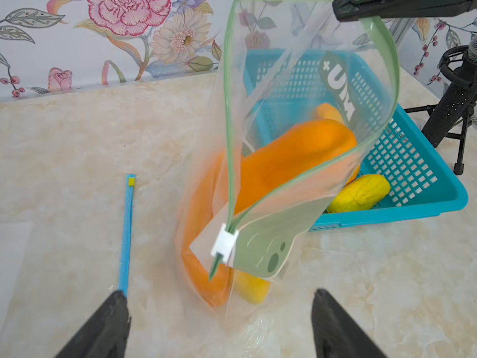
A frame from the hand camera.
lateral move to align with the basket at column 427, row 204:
Right 25.6 cm.
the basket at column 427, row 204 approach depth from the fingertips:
21.4 cm.
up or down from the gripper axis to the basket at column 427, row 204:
Down.
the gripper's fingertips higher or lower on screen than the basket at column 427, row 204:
Lower.
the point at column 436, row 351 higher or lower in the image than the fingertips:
Lower.
